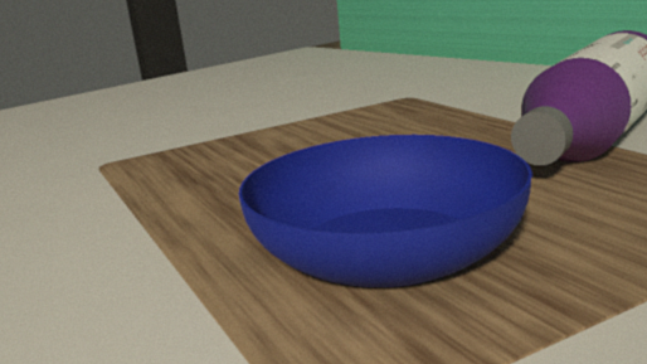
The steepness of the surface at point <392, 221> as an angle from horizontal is 0 deg.
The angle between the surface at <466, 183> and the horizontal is 53 deg.
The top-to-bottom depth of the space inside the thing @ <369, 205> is 0.035 m.
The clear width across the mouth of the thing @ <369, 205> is 0.131 m.
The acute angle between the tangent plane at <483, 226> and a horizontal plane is 84 deg.
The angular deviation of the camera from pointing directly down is 71 deg.
